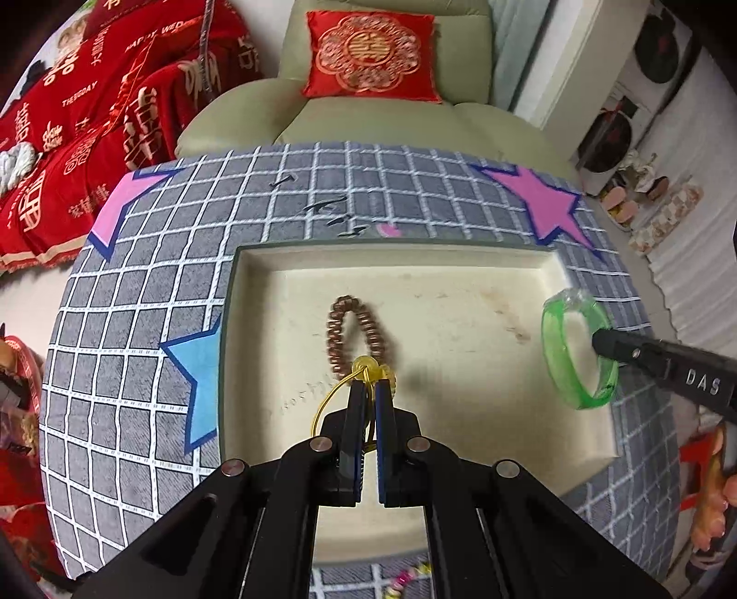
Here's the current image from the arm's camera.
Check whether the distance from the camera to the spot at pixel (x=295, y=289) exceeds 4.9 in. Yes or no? yes
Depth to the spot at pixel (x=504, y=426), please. 18.5 cm.
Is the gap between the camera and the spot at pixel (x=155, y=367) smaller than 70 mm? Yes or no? no
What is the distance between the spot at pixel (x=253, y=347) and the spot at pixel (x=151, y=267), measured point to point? The distance is about 14.5 cm.
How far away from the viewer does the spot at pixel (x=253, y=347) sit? It's roughly 18.7 cm from the lens.
